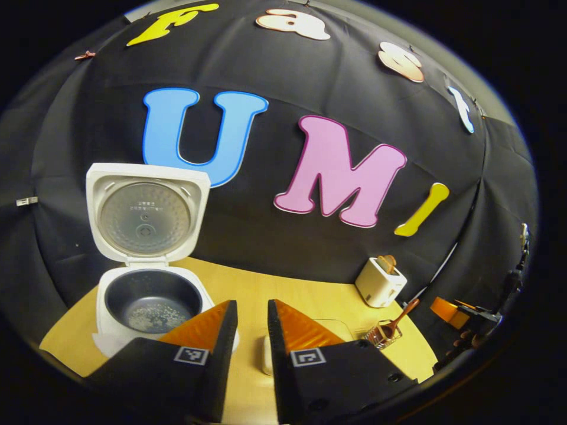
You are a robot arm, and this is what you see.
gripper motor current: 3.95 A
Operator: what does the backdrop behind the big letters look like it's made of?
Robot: it looks like dark fabric hung up like a curtain.
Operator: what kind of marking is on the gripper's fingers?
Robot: each one has a small black and white square tag, like a fiducial marker.
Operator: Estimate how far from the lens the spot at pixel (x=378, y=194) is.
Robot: approx. 21.6 inches
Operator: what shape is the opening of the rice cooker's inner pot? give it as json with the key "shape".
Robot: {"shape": "round"}
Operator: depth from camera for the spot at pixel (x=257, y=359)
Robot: approx. 12.7 inches
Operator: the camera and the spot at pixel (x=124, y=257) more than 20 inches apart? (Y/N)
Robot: N
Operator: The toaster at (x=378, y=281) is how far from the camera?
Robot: approx. 25.1 inches
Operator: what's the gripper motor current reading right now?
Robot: 3.95 A
